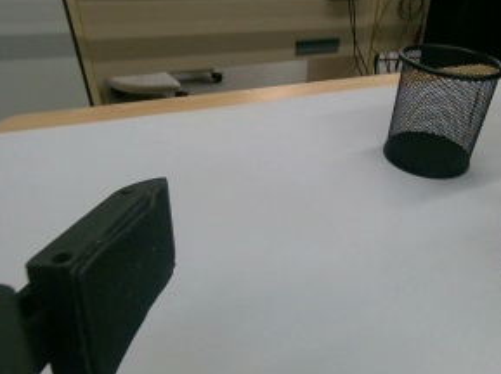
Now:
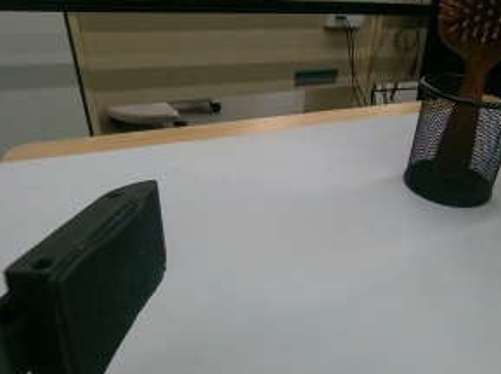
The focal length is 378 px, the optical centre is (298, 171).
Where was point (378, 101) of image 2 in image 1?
[382, 70]
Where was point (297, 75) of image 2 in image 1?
[298, 44]
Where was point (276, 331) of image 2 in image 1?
[241, 295]
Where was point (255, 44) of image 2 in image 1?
[255, 12]
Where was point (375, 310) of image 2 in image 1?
[338, 277]
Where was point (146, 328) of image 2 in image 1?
hidden
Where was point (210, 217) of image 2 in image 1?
[189, 187]
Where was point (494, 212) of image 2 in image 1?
[470, 183]
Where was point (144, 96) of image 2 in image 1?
[143, 66]
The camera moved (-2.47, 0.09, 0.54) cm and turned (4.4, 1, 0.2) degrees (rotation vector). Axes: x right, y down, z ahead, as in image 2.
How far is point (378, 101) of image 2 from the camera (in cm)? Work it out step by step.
In image 1: (382, 70)
Lens distortion: small
Corrected for the turn = (382, 70) rotated by (-4.4, -1, -0.2) degrees = (373, 101)
Shift in x = 373 − 378 = -5 px, too small to triangulate
Depth ≈ 184.7 cm
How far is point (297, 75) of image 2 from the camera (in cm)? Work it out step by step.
In image 1: (298, 44)
Lens distortion: small
Corrected for the turn = (298, 44) rotated by (-4.4, -1, -0.2) degrees = (291, 76)
Shift in x = 291 − 297 = -6 px, too small to triangulate
Depth ≈ 160.5 cm
